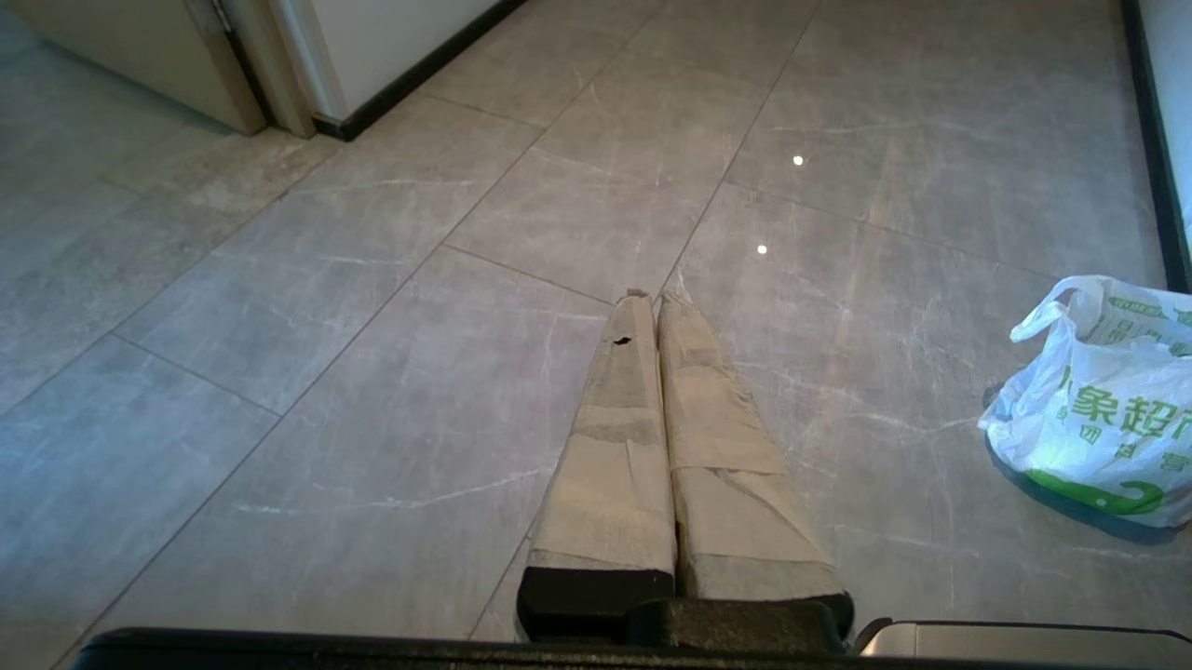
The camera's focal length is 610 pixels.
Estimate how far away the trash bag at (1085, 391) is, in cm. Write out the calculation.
Actual size ≈ 29.6 cm
Opposite edges: (1085, 275), (1085, 503)
Apparent size = 503 − 275 = 228 px
Depth = focal length × actual size / apparent size = 610 × 29.6 / 228 = 79.2 cm
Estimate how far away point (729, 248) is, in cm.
113.8
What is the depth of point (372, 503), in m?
0.81
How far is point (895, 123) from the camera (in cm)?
142.2
